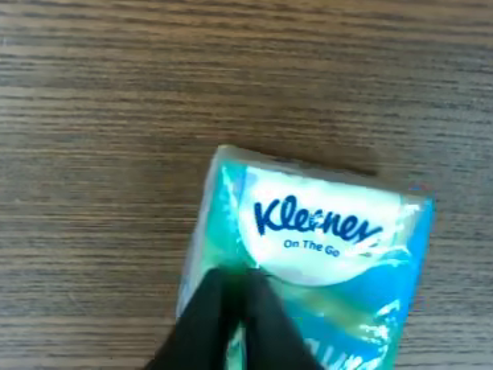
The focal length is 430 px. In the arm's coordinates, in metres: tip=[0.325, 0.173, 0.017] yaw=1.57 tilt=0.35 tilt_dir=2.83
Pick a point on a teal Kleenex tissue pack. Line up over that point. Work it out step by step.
Teal Kleenex tissue pack: at (312, 258)
Going straight down, the gripper lands at: (223, 244)
Error right in the image ≈ 0.017 m
Error up in the image ≈ 0.007 m (as if seen from straight overhead; perspective puts the point's pixel below the landing spot)
Image right, in the arm's axes = (cos(yaw), sin(yaw)) = (cos(1.57), sin(1.57)) = (0.001, 1.000)
Image up, in the arm's axes = (-sin(yaw), cos(yaw)) = (-1.000, 0.001)
Move = error right · image right + error up · image up = 0.017 · (0.001, 1.000) + 0.007 · (-1.000, 0.001) = (-0.007, 0.017) m
Goal = tip + move = (0.325, 0.173) + (-0.007, 0.017) = (0.318, 0.190) m
Distance to move = √((-0.007)² + 0.017²) = 0.018 m
Lined up already (within 0.02 m)? 0.018 < 0.02, so yes
